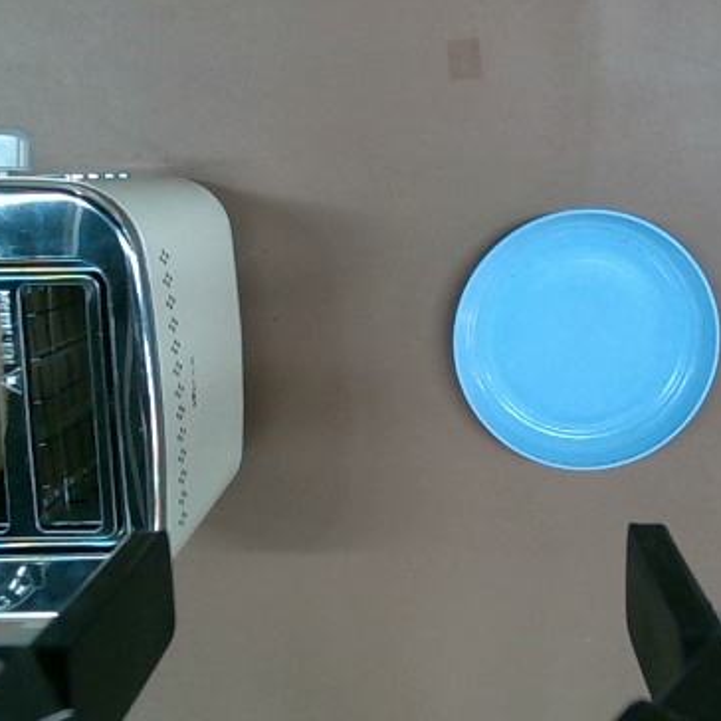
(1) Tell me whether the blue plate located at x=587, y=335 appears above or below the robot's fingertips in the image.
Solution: The blue plate located at x=587, y=335 appears above the robot's fingertips in the image.
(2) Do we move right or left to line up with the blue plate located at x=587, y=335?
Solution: Going by the photo, right.
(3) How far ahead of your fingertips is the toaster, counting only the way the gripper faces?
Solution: It's 0.243 metres.
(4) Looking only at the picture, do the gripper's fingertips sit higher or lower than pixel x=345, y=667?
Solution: In the picture, the gripper's fingertips appear higher than pixel x=345, y=667.
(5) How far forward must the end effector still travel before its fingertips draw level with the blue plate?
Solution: Roughly 0.420 metres ahead of the tips.
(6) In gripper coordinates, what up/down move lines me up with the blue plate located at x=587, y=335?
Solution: It's 0.037 metres down in the gripper's frame.
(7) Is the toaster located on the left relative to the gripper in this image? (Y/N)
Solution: Y
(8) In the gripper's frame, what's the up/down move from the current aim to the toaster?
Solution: Nudge it 0.032 metres up.
